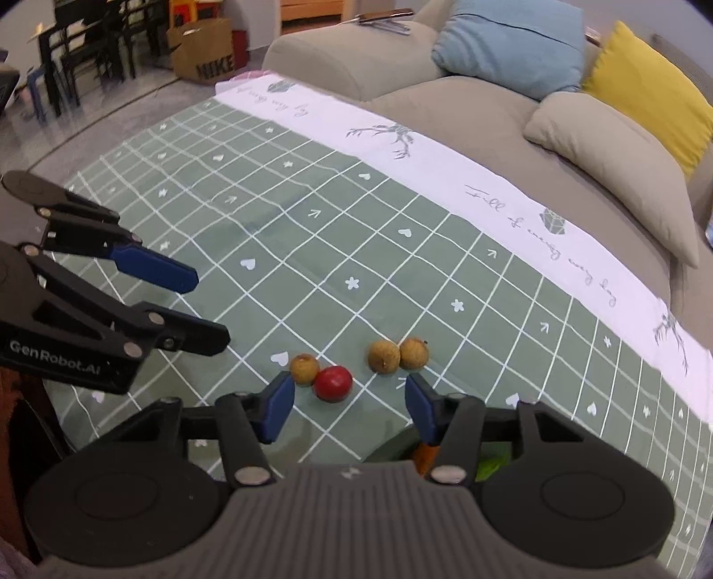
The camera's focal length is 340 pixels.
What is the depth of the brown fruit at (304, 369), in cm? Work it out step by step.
Actual size ≈ 2.3 cm
Edges: (289, 361), (316, 376)
Apparent size = √((316 − 289)² + (376 − 361)²) = 31 px
Depth = focal length × actual size / apparent size = 340 × 2.3 / 31 = 25.2 cm
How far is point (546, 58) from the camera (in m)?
0.601
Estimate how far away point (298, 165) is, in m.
0.414
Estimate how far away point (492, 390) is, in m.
0.273
